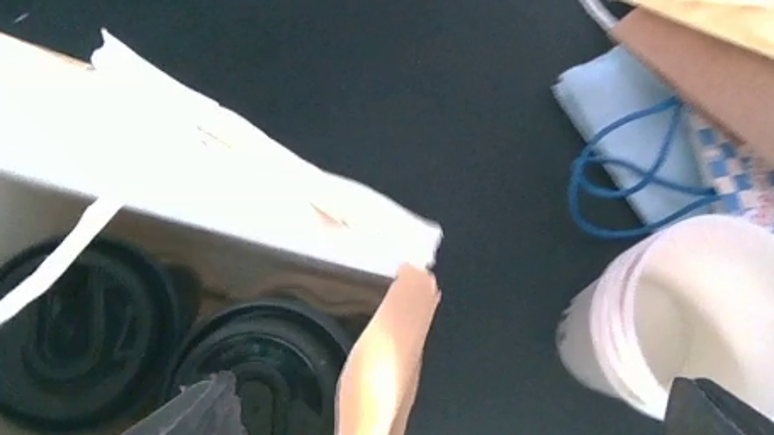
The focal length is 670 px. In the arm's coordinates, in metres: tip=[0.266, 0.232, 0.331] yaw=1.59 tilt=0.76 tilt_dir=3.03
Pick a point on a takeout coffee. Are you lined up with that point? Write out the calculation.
Takeout coffee: at (262, 396)
Spot straight below the gripper: (387, 392)
Gap right in the picture ≈ -0.055 m
Gap up in the picture ≈ -0.001 m
Picture right, in the arm's axes = (cos(yaw), sin(yaw)) = (cos(1.59), sin(1.59)) = (-0.019, 1.000)
Picture up, in the arm's axes = (-sin(yaw), cos(yaw)) = (-1.000, -0.019)
Move = gap right × picture right + gap up × picture up = -0.055 × (-0.019, 1.000) + (-0.001) × (-1.000, -0.019) = (0.002, -0.055) m
New position = tip + move = (0.266, 0.232) + (0.002, -0.055) = (0.268, 0.177) m
Length of the move = √(0.002² + (-0.055)²) = 0.055 m
Lined up (within 0.02 m)? 0.055 ≥ 0.02, so no
